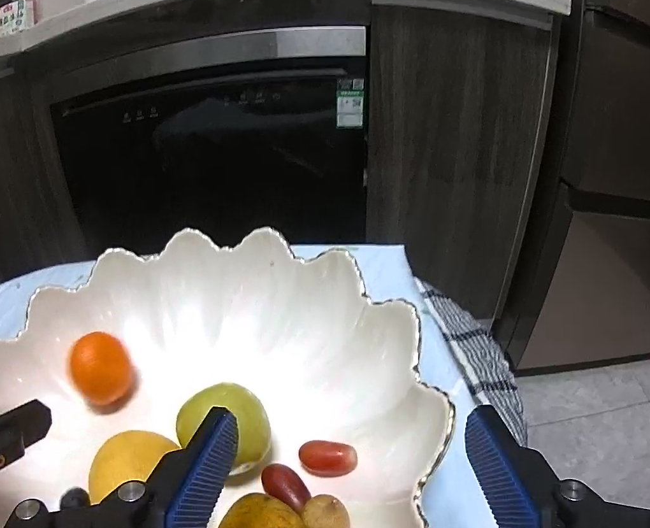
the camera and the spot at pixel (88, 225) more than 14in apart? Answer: yes
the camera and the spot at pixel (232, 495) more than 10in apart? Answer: no
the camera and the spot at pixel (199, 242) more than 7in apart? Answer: yes
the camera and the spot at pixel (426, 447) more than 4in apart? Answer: yes
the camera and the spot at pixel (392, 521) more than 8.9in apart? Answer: no
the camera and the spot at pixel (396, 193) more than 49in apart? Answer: no
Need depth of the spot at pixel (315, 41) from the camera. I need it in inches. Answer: 21.7in
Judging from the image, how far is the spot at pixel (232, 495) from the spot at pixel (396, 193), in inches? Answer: 24.0in
